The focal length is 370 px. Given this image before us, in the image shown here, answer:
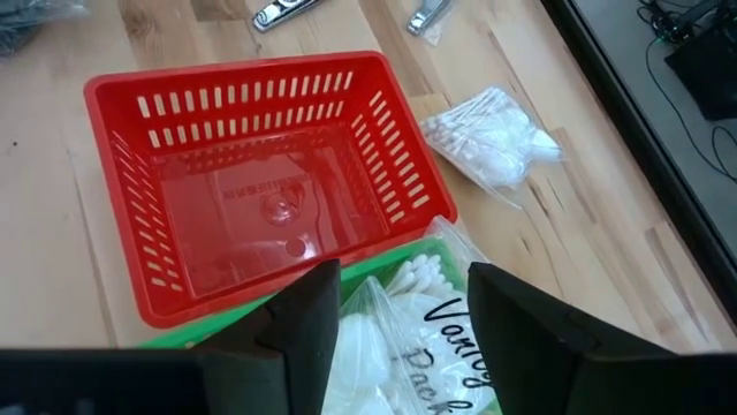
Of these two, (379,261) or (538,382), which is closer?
(538,382)

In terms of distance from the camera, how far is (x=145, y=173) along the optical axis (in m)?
0.196

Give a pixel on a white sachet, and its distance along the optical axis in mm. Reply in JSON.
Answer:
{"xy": [402, 334], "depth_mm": 168}

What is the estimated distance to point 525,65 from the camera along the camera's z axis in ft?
1.183

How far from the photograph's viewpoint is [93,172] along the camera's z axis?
0.201m

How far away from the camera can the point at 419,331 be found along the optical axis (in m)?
0.168

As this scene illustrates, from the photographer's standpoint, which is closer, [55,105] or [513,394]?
[513,394]

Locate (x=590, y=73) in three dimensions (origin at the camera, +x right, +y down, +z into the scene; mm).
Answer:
(230, -141, 385)

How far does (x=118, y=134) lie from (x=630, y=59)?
2660mm

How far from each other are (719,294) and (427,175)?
33.0 cm

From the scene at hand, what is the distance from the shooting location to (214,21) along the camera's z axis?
0.259 metres

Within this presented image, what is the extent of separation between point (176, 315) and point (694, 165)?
2.586 metres

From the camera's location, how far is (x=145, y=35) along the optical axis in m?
0.238

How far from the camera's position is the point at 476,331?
0.099 meters

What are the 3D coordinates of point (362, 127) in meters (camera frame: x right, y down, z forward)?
(-0.004, -0.054, 0.248)

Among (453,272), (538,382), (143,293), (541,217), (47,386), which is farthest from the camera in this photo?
(541,217)

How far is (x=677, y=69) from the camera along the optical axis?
222.4cm

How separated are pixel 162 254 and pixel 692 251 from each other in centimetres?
43.7
